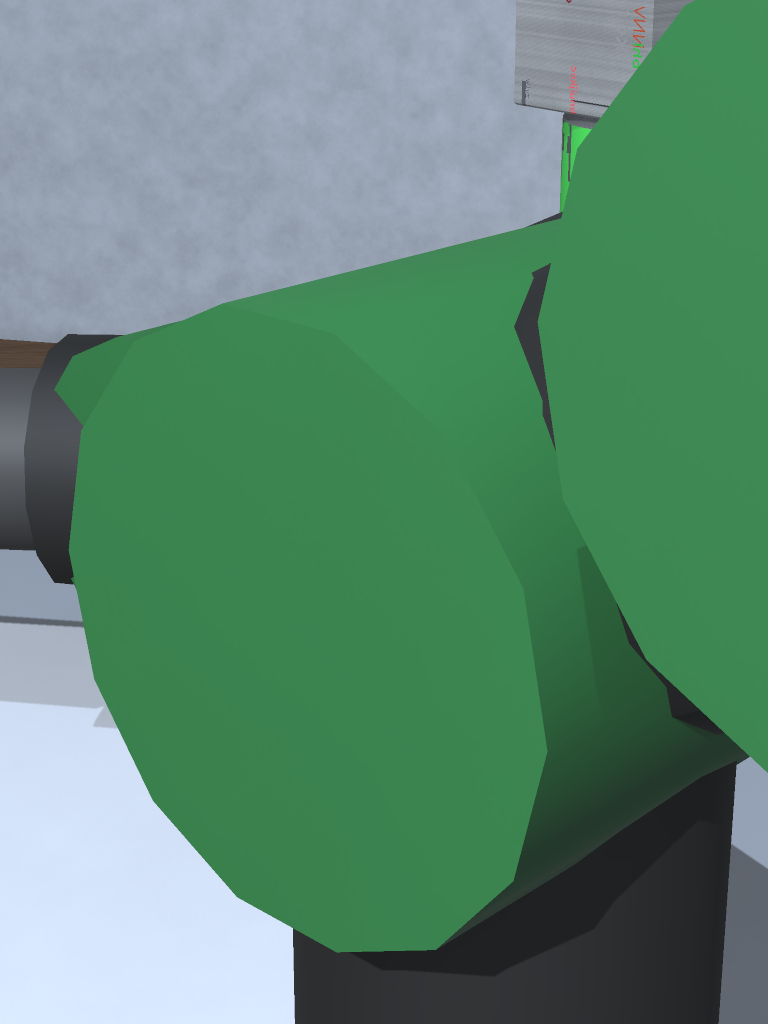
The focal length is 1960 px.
Question: Give me the range from the camera to the spot at pixel (671,518). (Unit: millimetres)
Answer: 238 mm.

Question: In the actual world, the spot at pixel (385,204) is how far from the spot at pixel (556,927), in millimetres?
Answer: 3233 mm.

Question: What depth would a depth sensor at the camera report for the spot at pixel (601,555), in millimetres?
Answer: 247 mm.

Question: Measured from the camera, is the spot at pixel (355,609) farther than the spot at pixel (385,204)?
Answer: Nope.

Question: Estimate depth: the spot at pixel (556,927). (Unit: millimetres)
Answer: 316 mm.

Question: Under 200 mm from the camera, the spot at pixel (172,577)?
Answer: Nope.

Question: How far back from the lens is the spot at pixel (740,359), in millimetres?
Answer: 225 mm.

